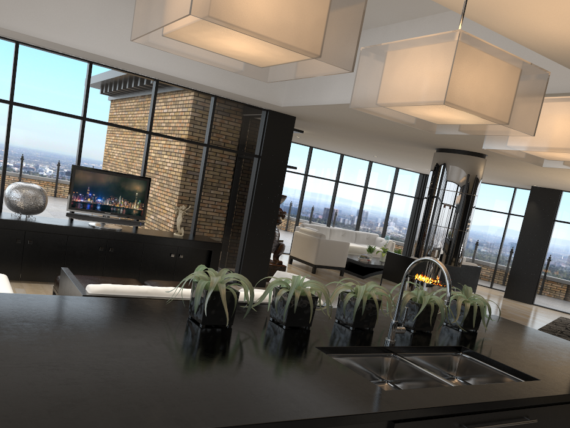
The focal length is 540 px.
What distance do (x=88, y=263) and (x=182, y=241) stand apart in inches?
47.5

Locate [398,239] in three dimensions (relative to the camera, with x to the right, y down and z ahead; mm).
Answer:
(3294, 739, 15623)

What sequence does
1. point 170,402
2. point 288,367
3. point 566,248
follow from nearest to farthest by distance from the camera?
point 170,402 < point 288,367 < point 566,248

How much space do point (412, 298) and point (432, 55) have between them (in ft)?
4.16

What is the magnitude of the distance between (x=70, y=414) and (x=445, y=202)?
8254 millimetres

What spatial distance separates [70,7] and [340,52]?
18.1 feet

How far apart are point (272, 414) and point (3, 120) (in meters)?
6.41

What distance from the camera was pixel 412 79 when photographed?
209 centimetres

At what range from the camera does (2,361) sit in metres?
1.42

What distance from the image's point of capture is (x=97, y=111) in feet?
23.5

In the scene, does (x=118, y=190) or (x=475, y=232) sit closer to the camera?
(x=118, y=190)

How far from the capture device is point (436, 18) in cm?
547

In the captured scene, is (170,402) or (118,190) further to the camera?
(118,190)

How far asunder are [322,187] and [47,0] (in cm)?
875

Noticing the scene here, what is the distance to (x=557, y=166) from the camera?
308cm

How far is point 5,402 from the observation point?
119 cm

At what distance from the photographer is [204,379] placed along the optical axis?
1544 millimetres

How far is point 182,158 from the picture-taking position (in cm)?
782

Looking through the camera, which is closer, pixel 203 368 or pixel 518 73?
pixel 203 368

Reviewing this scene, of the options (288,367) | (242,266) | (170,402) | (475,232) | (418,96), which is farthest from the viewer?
(475,232)

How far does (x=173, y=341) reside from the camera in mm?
1838

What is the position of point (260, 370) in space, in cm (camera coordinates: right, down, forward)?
(-8, 50, 171)

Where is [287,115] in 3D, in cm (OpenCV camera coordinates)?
(4, -150, 849)
